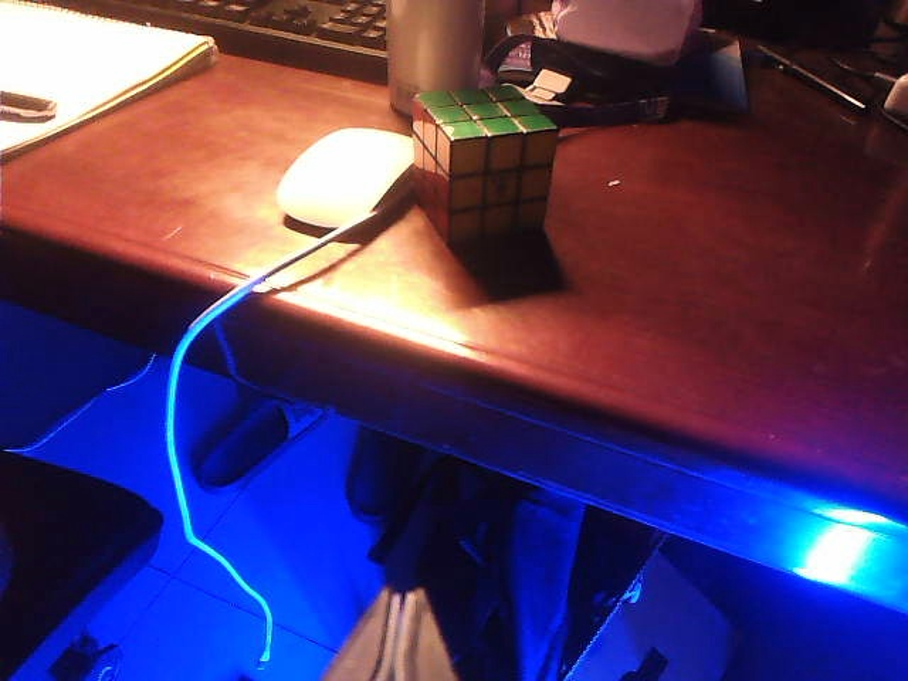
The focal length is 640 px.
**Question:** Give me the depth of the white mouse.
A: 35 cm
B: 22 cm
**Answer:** A

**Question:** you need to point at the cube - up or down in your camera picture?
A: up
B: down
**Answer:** A

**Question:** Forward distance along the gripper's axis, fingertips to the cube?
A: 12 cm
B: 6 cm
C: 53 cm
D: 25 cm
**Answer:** D

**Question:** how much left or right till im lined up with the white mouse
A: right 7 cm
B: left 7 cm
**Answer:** B

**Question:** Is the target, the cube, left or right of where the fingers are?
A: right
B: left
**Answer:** A

